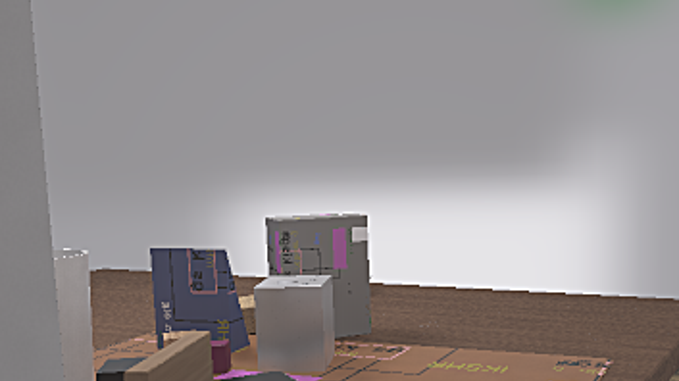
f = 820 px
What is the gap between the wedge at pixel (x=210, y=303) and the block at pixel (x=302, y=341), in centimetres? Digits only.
5
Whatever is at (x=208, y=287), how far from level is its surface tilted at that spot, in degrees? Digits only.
90
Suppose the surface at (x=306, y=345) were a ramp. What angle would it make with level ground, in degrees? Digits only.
90
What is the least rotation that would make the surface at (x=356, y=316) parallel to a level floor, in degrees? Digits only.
90
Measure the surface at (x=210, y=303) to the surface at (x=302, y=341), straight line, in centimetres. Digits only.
14
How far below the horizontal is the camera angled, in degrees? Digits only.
2
